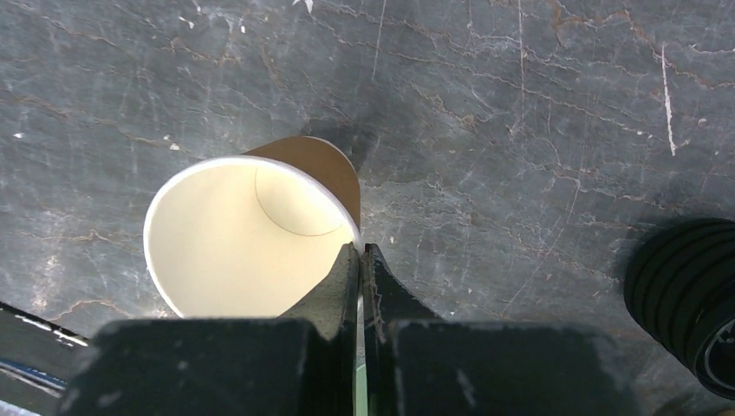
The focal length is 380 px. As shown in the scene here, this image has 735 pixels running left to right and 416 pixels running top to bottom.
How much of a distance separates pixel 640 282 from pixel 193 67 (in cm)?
31.4

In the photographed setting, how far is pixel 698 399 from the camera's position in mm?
311

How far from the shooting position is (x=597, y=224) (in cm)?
25.5

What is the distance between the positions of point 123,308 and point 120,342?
34.1cm

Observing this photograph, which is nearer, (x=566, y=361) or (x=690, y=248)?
(x=566, y=361)

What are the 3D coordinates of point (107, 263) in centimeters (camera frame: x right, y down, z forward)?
(-20.4, 4.2, 29.4)

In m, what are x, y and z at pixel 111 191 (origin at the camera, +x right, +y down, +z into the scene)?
(-0.184, -0.013, 0.269)

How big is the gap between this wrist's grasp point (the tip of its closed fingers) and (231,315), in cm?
6.8

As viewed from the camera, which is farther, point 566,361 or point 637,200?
point 637,200

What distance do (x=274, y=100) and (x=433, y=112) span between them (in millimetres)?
100

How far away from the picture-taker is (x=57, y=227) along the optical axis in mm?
284

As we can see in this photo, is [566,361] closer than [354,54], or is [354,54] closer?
[566,361]

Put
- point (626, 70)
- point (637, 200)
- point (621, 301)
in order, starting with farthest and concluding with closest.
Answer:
point (621, 301) → point (637, 200) → point (626, 70)

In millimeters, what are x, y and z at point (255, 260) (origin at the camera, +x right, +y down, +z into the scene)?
(-57, 26, 192)

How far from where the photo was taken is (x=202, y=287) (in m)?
0.165

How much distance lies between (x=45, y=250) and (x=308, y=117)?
0.791 feet

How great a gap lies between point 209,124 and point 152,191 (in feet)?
0.228

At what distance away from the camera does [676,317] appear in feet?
0.689

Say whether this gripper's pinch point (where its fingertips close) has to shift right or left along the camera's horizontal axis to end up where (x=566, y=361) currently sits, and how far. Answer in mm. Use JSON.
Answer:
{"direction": "right", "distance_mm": 19}

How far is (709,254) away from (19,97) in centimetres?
43.3

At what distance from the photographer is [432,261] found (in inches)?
10.82

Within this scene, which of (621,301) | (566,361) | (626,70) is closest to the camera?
(566,361)

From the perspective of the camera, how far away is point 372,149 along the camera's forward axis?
0.801 feet

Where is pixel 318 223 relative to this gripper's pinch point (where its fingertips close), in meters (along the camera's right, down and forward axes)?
(-0.025, -0.009, 0.063)

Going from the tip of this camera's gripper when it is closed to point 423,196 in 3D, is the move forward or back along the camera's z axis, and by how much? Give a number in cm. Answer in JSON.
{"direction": "forward", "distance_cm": 10.6}

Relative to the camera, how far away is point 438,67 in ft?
0.728

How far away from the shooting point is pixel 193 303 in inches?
6.25
